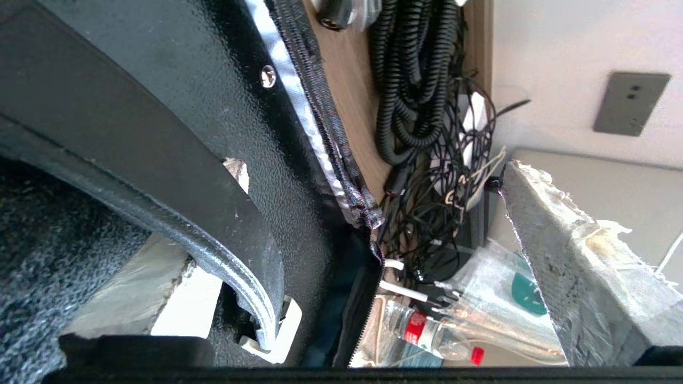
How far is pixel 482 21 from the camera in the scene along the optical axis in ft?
1.468

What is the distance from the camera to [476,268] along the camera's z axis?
0.629 meters

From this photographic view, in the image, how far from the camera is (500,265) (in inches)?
24.13

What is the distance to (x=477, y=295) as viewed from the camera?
576 mm

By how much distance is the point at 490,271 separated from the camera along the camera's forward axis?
0.606 meters

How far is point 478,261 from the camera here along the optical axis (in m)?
0.624
